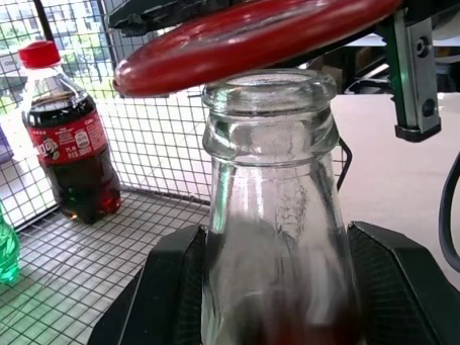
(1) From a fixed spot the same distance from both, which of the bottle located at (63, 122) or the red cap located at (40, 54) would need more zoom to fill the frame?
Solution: the red cap
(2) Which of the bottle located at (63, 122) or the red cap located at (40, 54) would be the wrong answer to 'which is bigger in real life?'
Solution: the red cap
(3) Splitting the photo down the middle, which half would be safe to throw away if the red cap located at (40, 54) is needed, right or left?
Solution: right
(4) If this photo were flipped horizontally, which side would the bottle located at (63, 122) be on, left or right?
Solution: right
